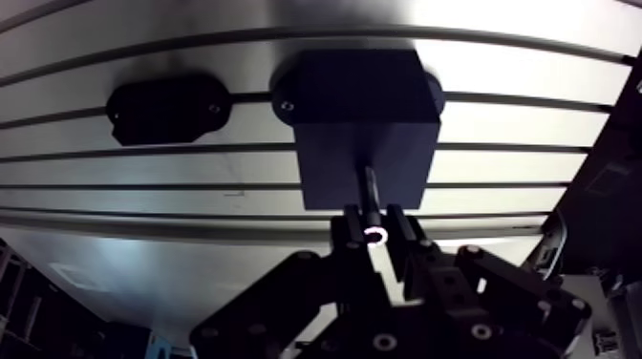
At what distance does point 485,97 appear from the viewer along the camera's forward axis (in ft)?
0.80

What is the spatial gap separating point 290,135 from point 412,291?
17.6cm

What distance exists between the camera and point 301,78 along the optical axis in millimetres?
201

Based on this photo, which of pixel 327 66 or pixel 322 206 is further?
pixel 322 206

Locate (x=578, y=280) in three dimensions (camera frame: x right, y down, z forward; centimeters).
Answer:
(234.0, 83.8, 244.5)

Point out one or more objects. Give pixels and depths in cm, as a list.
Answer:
- bolt (368,191): 18.8 cm
- dark block (363,104): 18.4 cm
- slotted table (535,124): 25.1 cm
- black holder (167,108): 24.5 cm

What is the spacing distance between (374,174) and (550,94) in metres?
0.16

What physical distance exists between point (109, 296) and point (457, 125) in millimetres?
637

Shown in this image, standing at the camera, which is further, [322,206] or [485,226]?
[485,226]

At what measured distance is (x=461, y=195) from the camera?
0.33 meters

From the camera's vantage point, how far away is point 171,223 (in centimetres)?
39.7

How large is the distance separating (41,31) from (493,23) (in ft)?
1.04

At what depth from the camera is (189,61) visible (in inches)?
9.14

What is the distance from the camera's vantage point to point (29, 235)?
0.43 metres

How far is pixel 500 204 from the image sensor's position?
0.33 metres

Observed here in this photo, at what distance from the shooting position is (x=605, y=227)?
2.05 meters

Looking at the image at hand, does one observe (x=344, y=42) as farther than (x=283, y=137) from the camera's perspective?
No

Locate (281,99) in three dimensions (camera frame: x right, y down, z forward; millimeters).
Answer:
(-17, -56, 243)
